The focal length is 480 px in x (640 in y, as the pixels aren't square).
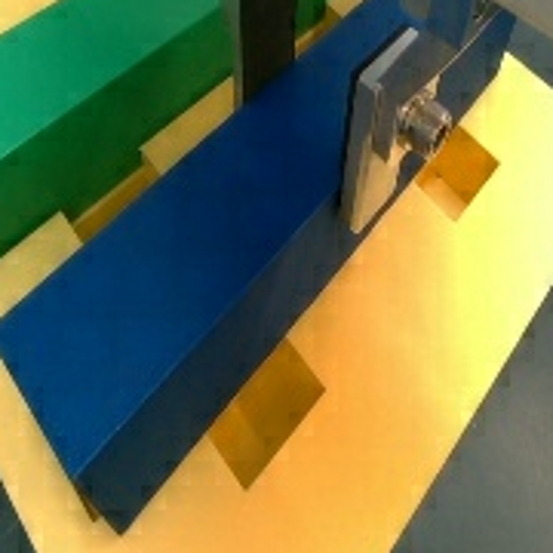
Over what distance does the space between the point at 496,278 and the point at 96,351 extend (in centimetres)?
13.1

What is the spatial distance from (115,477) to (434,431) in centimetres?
9.0

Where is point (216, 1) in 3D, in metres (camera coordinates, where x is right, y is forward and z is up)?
(-0.022, 0.172, 0.076)

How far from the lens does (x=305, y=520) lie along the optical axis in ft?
0.436

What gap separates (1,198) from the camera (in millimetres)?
146

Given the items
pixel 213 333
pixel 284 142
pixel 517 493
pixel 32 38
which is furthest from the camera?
pixel 517 493

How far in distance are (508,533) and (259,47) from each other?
0.162m

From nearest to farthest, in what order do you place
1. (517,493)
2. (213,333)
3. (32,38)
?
1. (213,333)
2. (32,38)
3. (517,493)

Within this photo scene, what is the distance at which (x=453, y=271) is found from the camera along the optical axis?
0.166m

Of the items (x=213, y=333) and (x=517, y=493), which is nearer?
(x=213, y=333)

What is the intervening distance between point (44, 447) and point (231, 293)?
67mm

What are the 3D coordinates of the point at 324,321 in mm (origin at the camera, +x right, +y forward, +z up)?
(15, 156, -11)

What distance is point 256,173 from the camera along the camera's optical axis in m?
0.132

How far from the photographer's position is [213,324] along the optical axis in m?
0.112

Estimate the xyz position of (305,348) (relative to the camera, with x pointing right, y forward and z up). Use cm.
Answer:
(0.9, 15.3, -1.7)

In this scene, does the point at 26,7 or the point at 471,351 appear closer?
the point at 471,351

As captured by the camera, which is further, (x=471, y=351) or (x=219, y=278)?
(x=471, y=351)

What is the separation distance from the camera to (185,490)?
0.134 meters

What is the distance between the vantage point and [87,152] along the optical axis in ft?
0.530

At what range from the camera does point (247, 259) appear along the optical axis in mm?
120

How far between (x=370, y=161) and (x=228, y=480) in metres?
0.076

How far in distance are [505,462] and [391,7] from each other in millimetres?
142

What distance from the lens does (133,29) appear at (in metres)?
0.164
